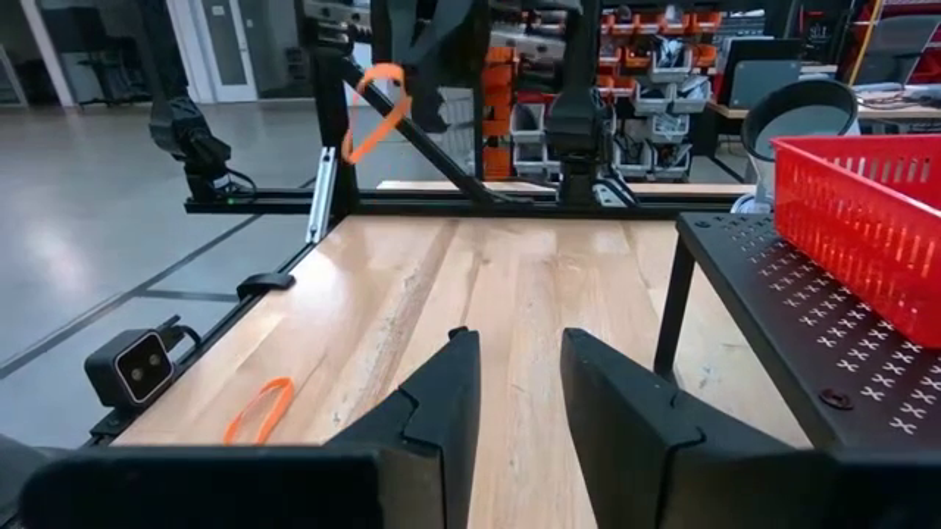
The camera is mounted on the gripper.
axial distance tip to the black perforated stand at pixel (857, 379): 0.05 m.
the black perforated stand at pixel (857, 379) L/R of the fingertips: Right.
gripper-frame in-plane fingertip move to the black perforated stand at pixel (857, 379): Right by 0.13 m and down by 0.05 m.
